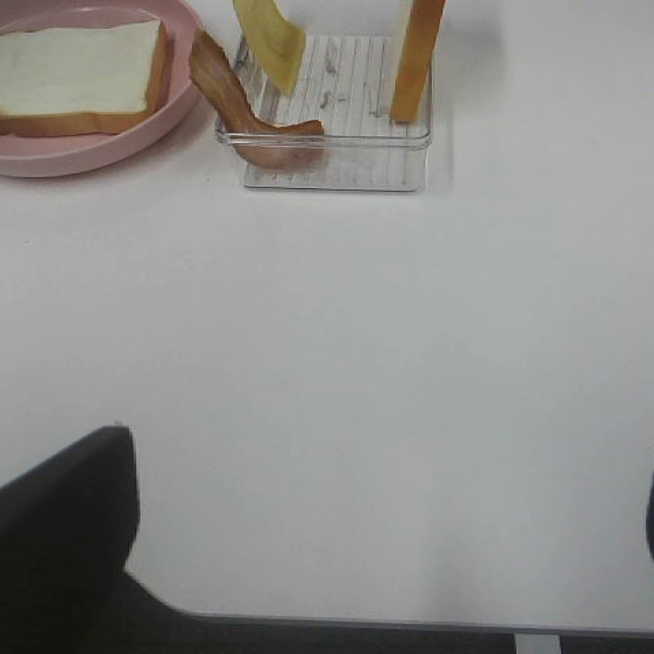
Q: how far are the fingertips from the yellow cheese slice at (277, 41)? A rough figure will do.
45 centimetres
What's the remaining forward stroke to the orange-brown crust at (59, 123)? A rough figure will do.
38 centimetres
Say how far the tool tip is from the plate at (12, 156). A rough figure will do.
41 centimetres
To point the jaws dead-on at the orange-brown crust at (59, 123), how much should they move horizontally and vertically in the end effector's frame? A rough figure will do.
22 centimetres to the left and 2 centimetres up
